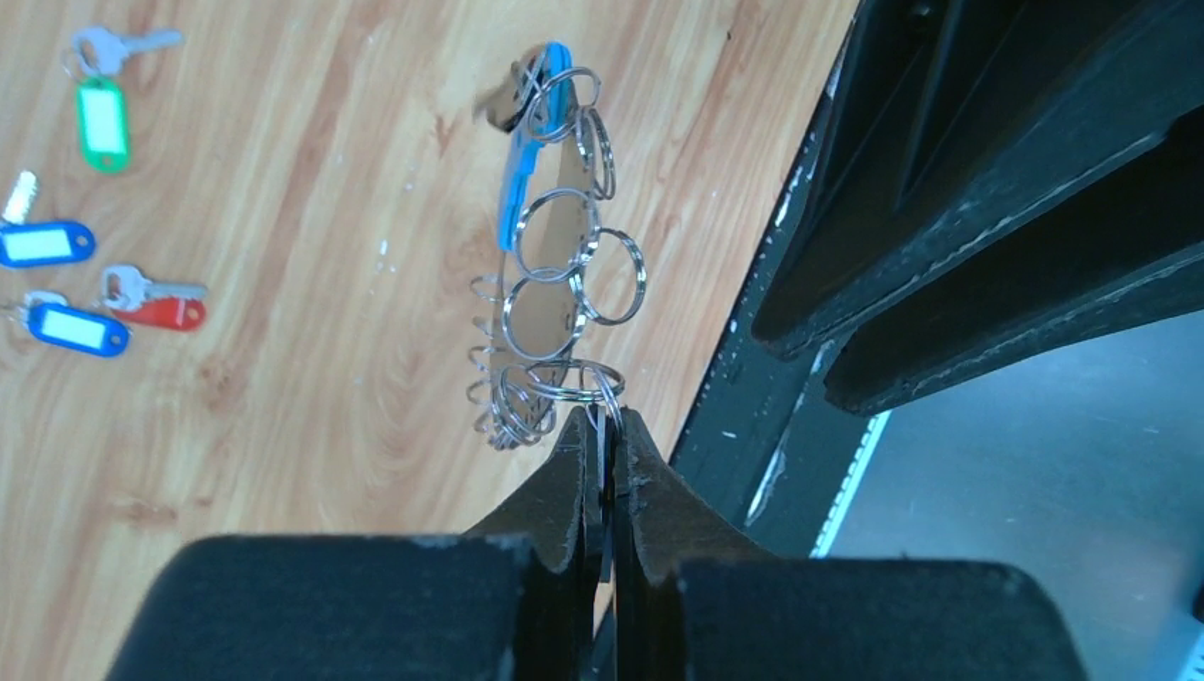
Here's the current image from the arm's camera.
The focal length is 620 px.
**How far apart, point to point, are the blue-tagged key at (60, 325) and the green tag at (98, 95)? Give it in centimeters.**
12.5 cm.

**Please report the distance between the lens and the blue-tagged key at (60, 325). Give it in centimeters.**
33.1 cm.

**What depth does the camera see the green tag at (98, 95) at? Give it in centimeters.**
31.9 cm.

